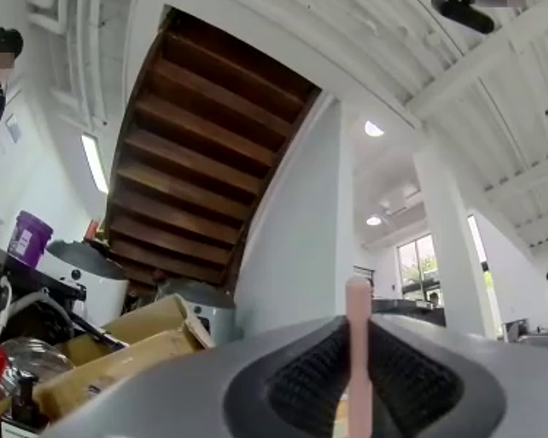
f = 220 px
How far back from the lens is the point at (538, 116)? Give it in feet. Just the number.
3.1

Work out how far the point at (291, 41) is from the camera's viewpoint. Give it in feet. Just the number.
3.7

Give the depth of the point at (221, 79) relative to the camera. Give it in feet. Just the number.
4.9

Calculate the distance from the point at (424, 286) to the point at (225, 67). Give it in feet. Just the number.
19.0

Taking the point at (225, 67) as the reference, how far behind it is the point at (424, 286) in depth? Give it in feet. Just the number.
10.1

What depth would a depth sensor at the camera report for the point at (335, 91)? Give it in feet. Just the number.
4.3

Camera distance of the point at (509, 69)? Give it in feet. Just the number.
2.7

